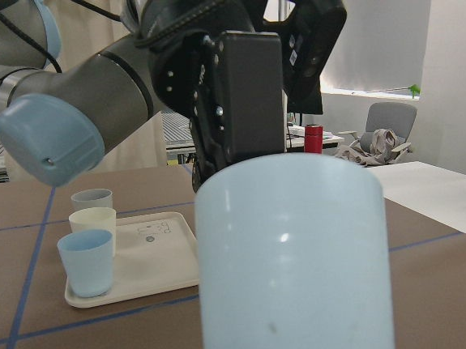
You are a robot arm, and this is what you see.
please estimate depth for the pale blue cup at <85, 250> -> 0.525 metres.
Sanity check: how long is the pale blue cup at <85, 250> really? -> 0.101 metres.
